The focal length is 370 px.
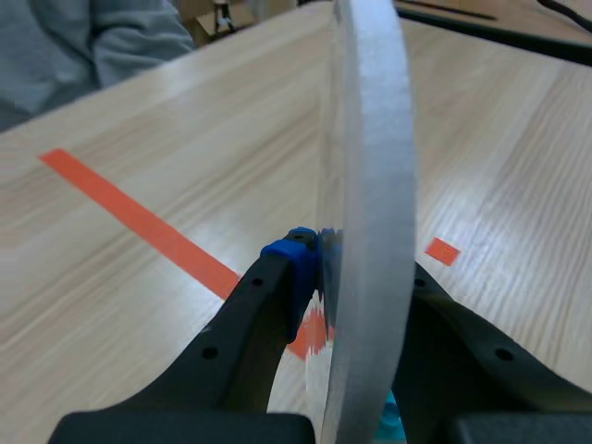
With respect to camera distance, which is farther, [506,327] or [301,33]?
[301,33]

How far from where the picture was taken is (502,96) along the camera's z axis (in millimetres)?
415

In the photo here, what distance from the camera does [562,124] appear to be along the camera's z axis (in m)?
0.381

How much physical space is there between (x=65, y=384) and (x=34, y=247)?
0.111 meters

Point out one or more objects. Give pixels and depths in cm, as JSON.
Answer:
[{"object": "card", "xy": [370, 213], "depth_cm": 5.3}]

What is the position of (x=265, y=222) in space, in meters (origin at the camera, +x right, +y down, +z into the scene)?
(-0.025, -0.006, 0.276)

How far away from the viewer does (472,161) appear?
0.333 metres

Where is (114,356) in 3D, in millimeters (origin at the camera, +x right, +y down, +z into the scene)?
(-104, 71, 205)

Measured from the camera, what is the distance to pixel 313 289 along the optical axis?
124 mm

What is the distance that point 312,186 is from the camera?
11.98 inches

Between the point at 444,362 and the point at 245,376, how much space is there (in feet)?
0.137

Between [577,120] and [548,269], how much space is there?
0.762 feet

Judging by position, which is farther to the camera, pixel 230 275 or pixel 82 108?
pixel 82 108

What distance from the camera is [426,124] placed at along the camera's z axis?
37.2 centimetres

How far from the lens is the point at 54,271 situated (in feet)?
0.792

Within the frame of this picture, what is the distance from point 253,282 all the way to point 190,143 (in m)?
0.271

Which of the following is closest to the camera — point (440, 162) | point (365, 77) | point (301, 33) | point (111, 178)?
point (365, 77)

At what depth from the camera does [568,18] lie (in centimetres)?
59.2
